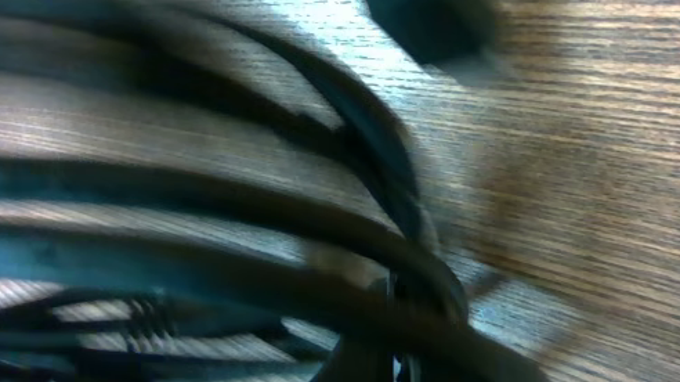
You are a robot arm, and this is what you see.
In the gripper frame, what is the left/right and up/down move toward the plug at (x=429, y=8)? 0.2 inches to the right and 2.1 inches up
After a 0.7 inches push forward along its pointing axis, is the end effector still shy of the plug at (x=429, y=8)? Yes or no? yes
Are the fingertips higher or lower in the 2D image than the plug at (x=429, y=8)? lower
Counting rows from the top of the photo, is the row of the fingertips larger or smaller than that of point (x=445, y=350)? smaller
